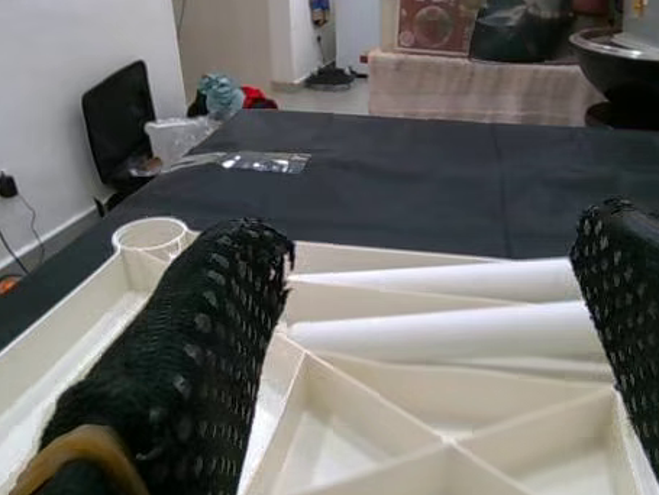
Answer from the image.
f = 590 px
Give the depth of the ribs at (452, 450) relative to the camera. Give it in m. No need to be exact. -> 0.26 m
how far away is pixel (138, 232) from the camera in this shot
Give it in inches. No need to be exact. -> 18 in
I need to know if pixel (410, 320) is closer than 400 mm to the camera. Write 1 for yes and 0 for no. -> 1
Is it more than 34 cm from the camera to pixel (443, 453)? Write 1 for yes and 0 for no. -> 0
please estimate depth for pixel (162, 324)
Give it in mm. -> 70 mm
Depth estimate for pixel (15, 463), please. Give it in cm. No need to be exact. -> 29 cm
